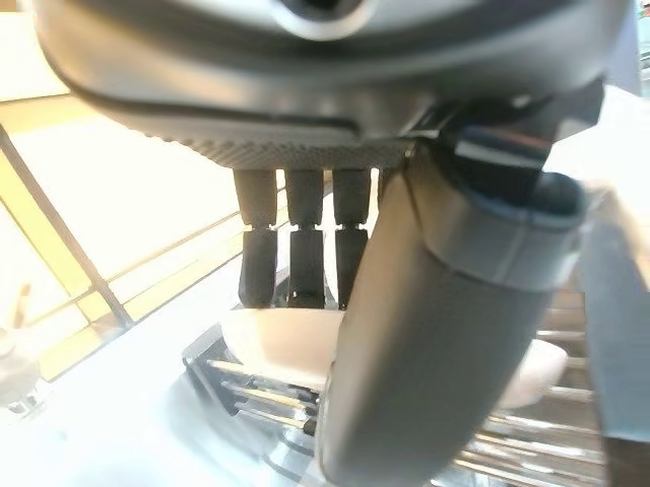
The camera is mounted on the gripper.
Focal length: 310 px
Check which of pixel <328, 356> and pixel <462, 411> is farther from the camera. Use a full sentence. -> When pixel <328, 356> and pixel <462, 411> are compared by camera distance, the farther is pixel <328, 356>.
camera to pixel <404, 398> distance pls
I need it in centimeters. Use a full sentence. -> Pixel <404, 398> appears at a camera distance of 7.0 cm.
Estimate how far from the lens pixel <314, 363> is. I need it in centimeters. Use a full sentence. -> The camera sees pixel <314, 363> at a depth of 9.8 cm.
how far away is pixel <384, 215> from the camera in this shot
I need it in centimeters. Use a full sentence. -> The depth at pixel <384, 215> is 6.8 cm.
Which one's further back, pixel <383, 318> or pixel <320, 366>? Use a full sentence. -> Between pixel <320, 366> and pixel <383, 318>, the one that lies farther from the camera is pixel <320, 366>.
